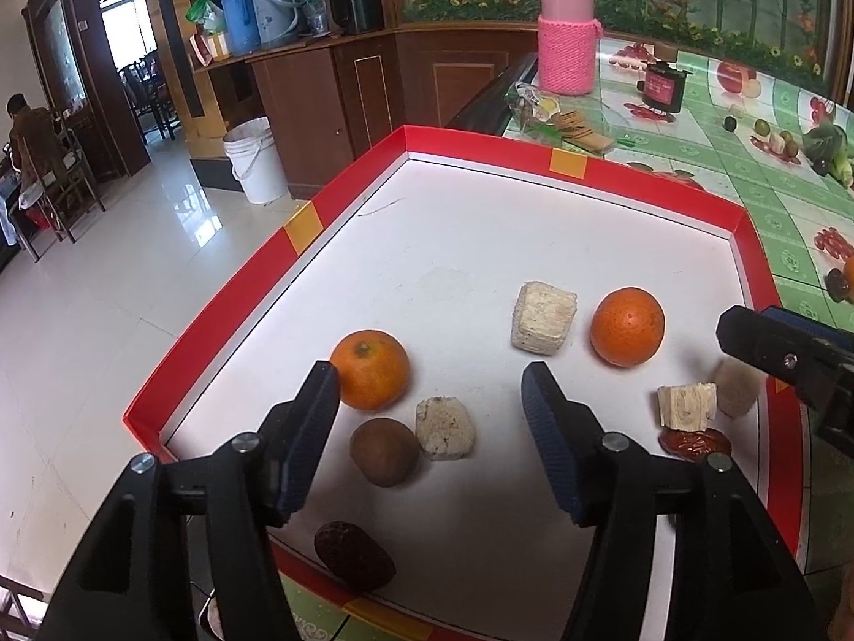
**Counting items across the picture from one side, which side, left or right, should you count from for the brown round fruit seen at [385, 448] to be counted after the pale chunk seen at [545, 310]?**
Right.

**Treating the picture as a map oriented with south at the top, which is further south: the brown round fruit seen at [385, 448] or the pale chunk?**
The pale chunk.

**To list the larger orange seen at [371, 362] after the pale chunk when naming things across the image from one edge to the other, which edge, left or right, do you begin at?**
Right.

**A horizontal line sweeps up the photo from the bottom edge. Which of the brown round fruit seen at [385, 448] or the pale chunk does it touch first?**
The brown round fruit.

